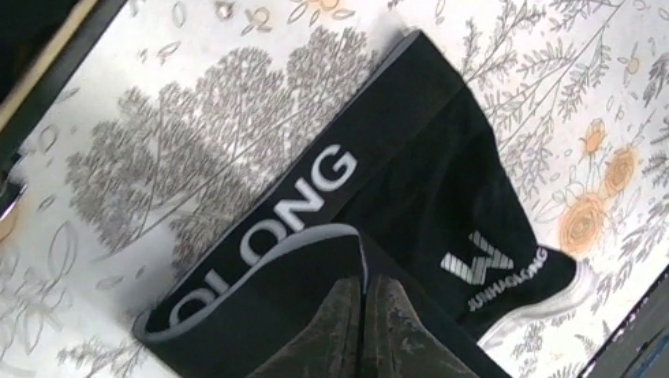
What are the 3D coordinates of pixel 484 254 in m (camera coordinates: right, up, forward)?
(0.076, -0.033, 0.292)

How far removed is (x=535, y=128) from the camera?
12.01 inches

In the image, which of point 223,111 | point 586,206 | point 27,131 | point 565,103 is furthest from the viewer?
point 586,206

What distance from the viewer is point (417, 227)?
0.277 metres

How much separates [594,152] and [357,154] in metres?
0.164

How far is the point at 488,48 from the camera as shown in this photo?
0.274 metres

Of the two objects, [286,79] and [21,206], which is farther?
[286,79]

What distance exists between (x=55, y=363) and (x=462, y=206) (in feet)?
0.609

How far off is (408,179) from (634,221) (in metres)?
0.198

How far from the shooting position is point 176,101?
215 millimetres

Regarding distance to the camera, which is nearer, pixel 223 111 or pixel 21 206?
pixel 21 206

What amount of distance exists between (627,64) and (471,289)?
0.159 m

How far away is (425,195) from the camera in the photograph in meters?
0.274

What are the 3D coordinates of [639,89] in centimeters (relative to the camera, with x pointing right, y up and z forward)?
(18.1, 5.9, 33.7)

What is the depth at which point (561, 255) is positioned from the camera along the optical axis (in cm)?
29.7

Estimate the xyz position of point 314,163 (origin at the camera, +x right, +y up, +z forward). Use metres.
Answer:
(-0.008, 0.010, 0.245)

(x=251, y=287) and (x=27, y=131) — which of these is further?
(x=251, y=287)

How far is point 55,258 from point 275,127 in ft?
0.302

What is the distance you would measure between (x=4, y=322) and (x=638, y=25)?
336mm

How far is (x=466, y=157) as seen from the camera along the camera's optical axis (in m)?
0.276

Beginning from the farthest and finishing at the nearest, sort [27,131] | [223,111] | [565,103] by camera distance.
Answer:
[565,103]
[223,111]
[27,131]

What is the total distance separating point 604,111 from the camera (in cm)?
32.7

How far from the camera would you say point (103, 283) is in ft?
0.726
